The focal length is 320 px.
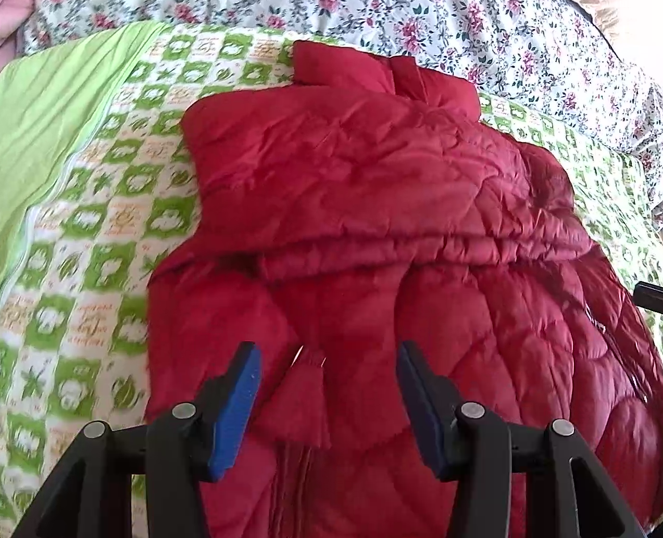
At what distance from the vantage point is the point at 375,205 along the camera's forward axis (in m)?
0.199

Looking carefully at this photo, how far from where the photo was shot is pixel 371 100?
23.8 cm

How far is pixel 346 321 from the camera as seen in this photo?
19.4 cm

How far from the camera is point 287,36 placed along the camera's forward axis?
360mm

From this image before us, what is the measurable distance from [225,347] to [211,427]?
0.101 m

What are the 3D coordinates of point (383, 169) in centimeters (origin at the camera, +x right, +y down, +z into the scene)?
(3.5, -6.8, 21.0)

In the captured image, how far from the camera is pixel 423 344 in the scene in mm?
199

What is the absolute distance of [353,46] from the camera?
1.282ft

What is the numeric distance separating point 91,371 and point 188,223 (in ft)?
0.453

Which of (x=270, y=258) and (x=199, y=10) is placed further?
(x=199, y=10)

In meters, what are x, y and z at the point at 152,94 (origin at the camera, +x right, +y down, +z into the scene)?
(-0.217, -0.211, 0.306)

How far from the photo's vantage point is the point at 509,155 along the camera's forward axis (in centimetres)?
28.4

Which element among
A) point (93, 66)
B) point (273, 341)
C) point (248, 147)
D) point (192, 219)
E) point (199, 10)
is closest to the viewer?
point (273, 341)

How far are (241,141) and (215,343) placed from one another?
13.6cm

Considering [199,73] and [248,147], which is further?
[199,73]

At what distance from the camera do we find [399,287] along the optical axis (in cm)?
21.5

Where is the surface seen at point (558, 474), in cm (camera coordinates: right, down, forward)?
(5.2, 4.7, 4.8)

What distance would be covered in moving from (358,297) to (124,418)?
17.1cm

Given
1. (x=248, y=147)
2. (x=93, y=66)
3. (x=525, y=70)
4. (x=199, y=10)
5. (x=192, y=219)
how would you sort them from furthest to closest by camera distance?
(x=525, y=70), (x=199, y=10), (x=93, y=66), (x=192, y=219), (x=248, y=147)

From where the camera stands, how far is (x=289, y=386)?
0.539 ft

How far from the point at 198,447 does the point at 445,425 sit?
6.1 centimetres

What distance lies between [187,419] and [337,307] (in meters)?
0.134

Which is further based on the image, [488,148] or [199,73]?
[199,73]
